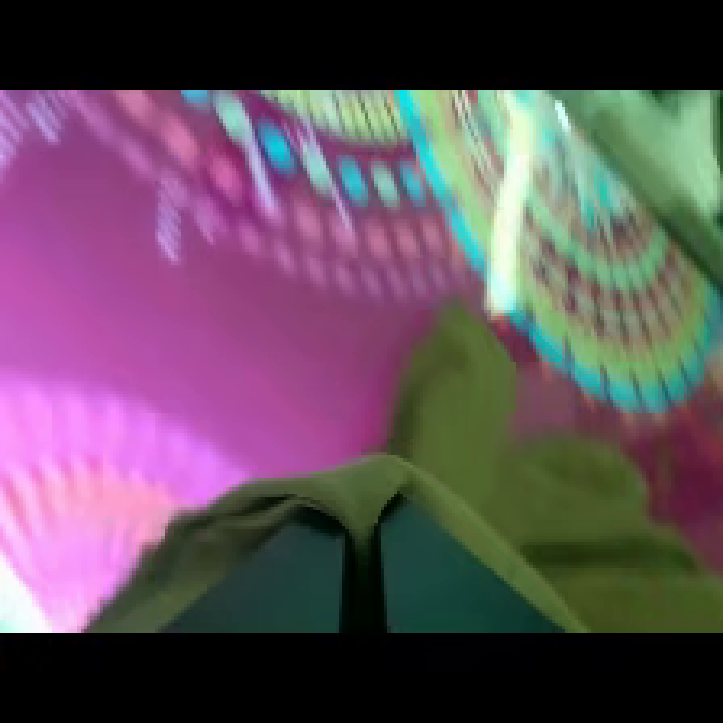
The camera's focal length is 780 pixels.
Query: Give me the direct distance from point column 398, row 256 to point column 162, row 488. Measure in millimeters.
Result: 264
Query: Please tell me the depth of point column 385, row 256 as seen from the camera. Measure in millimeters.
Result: 574
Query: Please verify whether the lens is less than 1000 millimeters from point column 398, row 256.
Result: yes
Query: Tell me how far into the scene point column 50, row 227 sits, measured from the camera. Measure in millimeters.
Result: 410
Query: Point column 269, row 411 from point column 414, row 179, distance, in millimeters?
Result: 254
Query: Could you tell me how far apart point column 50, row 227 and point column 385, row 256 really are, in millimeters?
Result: 249
